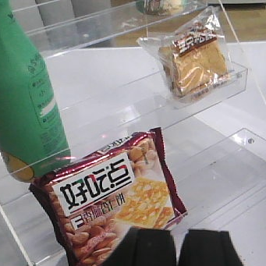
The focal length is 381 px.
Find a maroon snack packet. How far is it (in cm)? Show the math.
Pixel: (112, 206)
Edges: (54, 230), (170, 174)
Size in the image = sqrt((170 - 54)^2 + (230 - 174)^2) = 129 px
Real size ≈ 13.7 cm
Distance from the camera = focal length * real size / size in the image = 381 * 13.7 / 129 = 40.5 cm
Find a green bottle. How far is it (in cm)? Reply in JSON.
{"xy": [12, 86], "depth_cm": 32.4}
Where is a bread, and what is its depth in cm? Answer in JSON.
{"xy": [196, 62], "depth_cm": 46.9}
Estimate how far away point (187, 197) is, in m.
0.507
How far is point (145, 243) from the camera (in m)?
0.104
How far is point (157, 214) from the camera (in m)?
0.429
